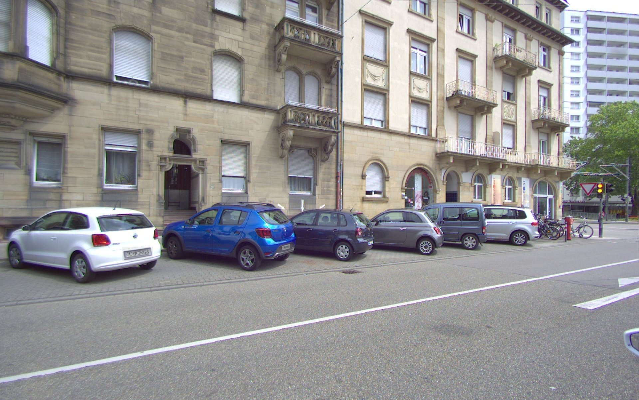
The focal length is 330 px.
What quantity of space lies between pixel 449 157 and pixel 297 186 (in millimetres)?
9808

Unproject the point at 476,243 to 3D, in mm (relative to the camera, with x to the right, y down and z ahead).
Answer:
(6410, 1648, 13554)

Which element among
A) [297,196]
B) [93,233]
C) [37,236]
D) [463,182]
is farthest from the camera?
[463,182]

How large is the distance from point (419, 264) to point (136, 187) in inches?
409

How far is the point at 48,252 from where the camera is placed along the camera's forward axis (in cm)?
698

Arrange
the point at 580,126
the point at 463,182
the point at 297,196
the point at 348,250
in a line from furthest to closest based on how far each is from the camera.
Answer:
the point at 580,126 → the point at 463,182 → the point at 297,196 → the point at 348,250

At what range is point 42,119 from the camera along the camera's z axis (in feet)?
35.5

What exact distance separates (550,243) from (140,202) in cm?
1706

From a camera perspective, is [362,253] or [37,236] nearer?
[37,236]

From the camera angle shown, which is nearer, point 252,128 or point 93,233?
point 93,233

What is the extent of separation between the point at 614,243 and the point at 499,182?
1007cm

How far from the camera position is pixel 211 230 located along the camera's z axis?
861 cm

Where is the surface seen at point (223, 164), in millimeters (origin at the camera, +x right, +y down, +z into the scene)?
(-4220, -1559, 14055)

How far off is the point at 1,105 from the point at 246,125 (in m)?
7.79

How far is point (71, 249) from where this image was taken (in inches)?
264

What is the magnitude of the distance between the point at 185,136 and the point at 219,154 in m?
1.47

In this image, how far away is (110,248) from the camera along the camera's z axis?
682cm

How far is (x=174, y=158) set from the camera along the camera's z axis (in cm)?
1304

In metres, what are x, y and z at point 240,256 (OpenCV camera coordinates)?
(-2.07, 1.30, 8.29)

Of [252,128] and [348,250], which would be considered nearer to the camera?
[348,250]

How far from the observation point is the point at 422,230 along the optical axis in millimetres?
11329

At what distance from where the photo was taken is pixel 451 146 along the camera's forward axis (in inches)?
786

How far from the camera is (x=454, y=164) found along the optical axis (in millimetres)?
21493
